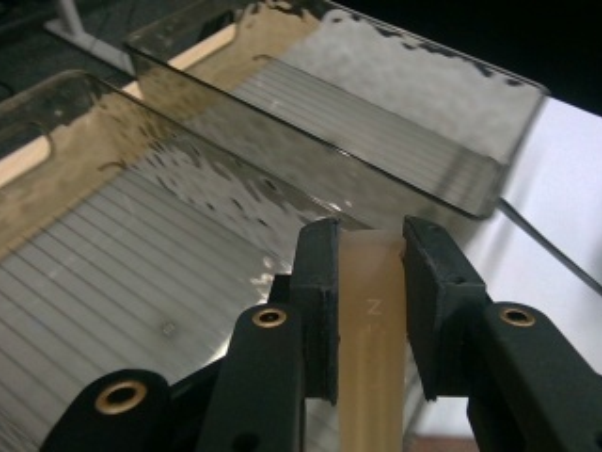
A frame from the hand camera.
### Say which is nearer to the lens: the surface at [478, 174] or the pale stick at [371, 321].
The pale stick at [371, 321].

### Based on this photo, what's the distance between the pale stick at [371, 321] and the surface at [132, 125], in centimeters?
22.9 centimeters.

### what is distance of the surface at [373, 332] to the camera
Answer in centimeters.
8.6 centimeters.

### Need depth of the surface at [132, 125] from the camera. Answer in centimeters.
26.3 centimeters.

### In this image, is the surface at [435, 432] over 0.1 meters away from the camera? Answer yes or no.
Yes.

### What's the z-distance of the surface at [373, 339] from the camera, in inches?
3.4 inches.

